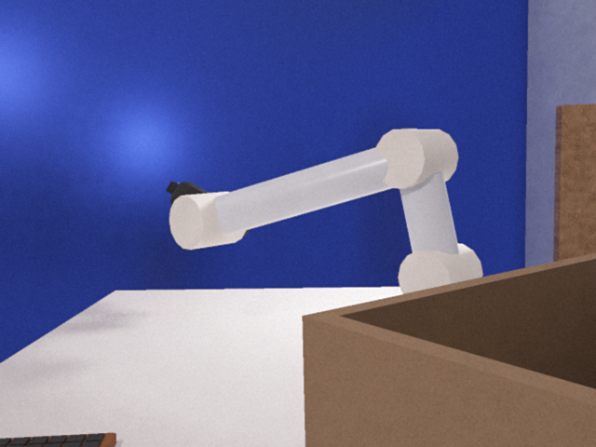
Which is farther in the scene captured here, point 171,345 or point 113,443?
point 171,345

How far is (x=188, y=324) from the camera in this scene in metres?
1.18

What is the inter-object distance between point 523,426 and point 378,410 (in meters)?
0.08

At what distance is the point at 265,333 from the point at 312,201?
0.27 m

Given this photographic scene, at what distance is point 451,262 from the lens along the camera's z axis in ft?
2.95

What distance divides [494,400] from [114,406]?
651mm

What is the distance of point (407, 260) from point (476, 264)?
101mm

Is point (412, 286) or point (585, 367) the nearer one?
point (585, 367)

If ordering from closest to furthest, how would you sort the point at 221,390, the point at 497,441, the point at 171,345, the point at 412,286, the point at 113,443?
the point at 497,441 < the point at 113,443 < the point at 221,390 < the point at 412,286 < the point at 171,345

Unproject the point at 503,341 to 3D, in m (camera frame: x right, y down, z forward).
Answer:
(0.132, 0.076, 0.424)

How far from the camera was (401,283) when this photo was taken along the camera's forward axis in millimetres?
934

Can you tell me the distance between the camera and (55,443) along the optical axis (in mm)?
666

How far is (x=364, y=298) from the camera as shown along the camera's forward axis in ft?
4.42

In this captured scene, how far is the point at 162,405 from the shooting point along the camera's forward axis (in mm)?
804

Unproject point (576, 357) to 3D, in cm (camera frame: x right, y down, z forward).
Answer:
(20.2, 9.7, 47.9)

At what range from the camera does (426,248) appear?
918mm

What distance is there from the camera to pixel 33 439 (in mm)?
678

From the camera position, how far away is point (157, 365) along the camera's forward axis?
0.96 m

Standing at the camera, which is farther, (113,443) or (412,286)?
(412,286)

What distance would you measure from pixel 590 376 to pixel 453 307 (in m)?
0.17

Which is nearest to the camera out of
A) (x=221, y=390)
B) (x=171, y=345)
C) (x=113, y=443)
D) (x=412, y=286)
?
(x=113, y=443)

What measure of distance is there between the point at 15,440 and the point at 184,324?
512 millimetres

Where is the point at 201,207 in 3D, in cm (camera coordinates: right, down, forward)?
(-14.4, -2.4, 99.0)
